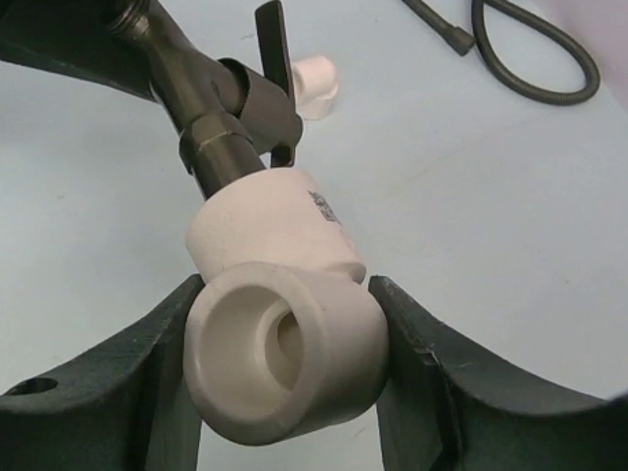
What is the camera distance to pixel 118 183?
15.86 inches

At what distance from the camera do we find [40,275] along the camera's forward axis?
14.05 inches

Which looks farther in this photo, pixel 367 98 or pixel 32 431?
pixel 367 98

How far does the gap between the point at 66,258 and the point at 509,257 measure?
1.177 ft

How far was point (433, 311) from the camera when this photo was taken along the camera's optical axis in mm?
430

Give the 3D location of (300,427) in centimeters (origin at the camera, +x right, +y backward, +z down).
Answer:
(-0.3, -9.7, 3.4)

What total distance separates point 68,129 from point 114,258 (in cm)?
11.6

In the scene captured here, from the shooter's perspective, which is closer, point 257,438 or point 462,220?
point 257,438

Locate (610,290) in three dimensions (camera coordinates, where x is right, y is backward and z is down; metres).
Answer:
(0.266, -0.490, 0.049)

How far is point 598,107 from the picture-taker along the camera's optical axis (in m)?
0.604

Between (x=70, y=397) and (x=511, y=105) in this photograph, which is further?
(x=511, y=105)

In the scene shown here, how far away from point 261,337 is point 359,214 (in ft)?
1.153

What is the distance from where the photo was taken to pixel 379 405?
0.127 metres

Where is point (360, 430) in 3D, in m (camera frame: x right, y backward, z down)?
(0.032, -0.372, 0.134)

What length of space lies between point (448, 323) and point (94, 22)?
0.339 meters

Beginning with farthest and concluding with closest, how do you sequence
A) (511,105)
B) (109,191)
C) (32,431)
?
(511,105), (109,191), (32,431)

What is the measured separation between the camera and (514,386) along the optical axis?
75mm

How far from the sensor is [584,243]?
50.7 cm

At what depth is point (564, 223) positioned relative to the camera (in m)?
0.511

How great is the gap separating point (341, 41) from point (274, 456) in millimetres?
392

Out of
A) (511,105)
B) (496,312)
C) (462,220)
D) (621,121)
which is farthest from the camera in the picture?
(621,121)

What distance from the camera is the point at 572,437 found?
46 mm

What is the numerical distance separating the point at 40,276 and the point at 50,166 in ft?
0.289
